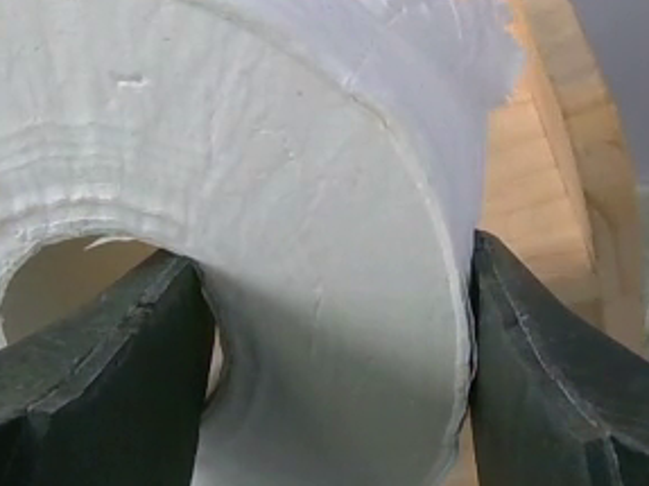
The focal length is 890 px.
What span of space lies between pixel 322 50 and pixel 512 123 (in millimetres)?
215

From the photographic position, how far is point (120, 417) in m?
0.10

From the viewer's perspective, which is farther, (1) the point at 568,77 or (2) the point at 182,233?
(1) the point at 568,77

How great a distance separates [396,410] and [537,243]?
163mm

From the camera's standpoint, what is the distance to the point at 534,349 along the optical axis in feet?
0.31

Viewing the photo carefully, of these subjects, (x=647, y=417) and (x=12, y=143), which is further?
(x=12, y=143)

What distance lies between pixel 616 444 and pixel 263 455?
0.281ft

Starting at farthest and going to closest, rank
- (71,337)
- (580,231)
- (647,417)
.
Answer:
(580,231), (71,337), (647,417)

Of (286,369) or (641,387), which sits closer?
(641,387)

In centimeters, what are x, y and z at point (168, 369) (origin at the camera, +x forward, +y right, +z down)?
(11.7, -2.0, 1.6)

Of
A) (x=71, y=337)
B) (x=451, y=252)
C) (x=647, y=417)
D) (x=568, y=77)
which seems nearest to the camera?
(x=647, y=417)

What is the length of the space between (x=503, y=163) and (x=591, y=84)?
6.3 cm

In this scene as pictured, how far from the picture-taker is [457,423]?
0.13 m

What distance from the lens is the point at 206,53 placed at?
11.6 cm

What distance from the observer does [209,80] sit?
0.387 feet

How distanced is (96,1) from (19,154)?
0.03 meters

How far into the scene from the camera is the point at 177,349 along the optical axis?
0.12 m

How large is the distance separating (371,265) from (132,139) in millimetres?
38

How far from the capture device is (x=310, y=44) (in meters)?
0.12

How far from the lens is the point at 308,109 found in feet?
0.39

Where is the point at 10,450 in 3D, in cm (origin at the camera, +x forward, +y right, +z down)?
(7.0, -2.4, 1.5)

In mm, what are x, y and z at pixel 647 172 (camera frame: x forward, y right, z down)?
(781, 290, -63)

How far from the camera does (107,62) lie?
119mm
